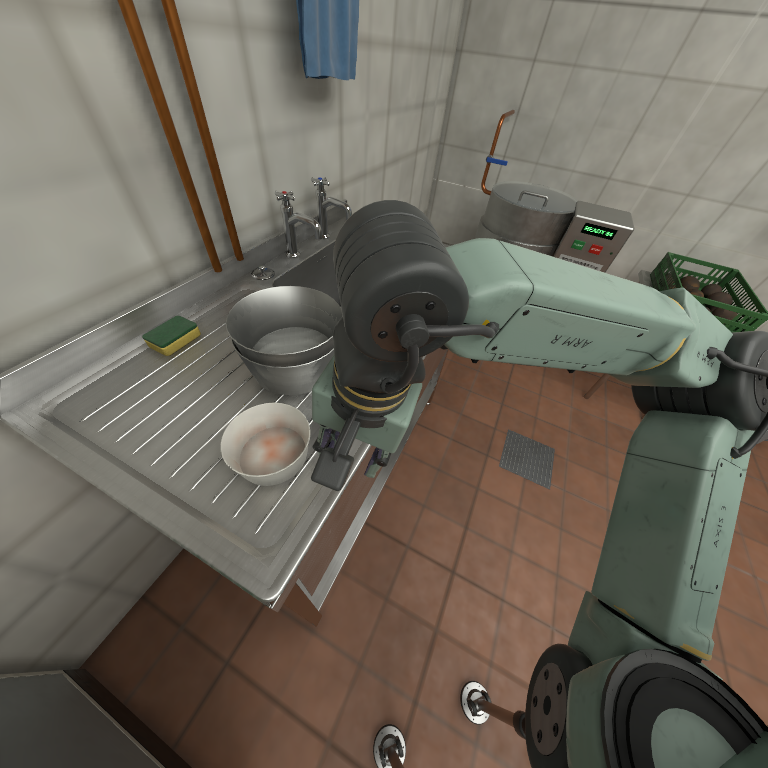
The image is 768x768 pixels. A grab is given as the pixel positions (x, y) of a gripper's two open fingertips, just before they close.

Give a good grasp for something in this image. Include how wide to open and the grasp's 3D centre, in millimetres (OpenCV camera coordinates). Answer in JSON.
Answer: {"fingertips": [[272, 468], [294, 487]], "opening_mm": 51, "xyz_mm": [-162, 150, 483]}

